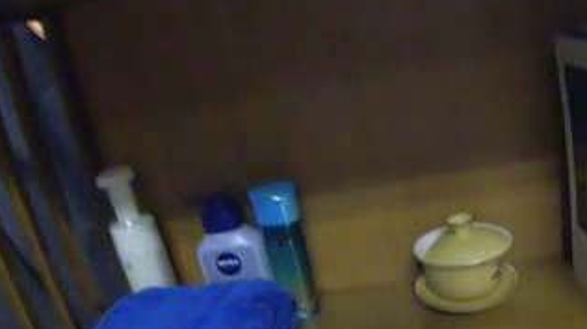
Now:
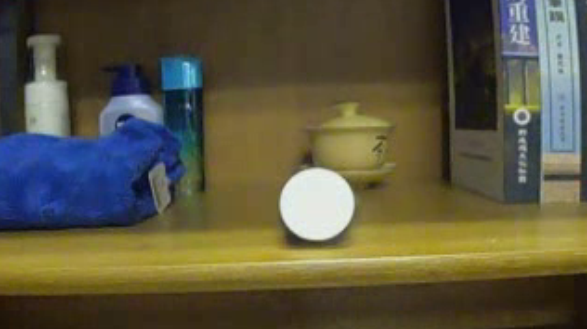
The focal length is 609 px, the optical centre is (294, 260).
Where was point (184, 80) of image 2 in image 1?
[281, 215]
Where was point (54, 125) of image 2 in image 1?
[155, 272]
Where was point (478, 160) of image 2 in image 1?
out of view
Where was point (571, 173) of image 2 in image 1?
out of view
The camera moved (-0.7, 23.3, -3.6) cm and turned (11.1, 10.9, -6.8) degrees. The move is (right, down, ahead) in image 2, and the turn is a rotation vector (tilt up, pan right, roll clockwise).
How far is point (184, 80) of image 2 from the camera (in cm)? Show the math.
Same point in image 1: (281, 215)
Lens distortion: too large to triangulate
Estimated depth ≈ 54.4 cm
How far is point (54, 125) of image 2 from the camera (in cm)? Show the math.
Same point in image 1: (155, 272)
Lens distortion: too large to triangulate
Estimated depth ≈ 54.5 cm
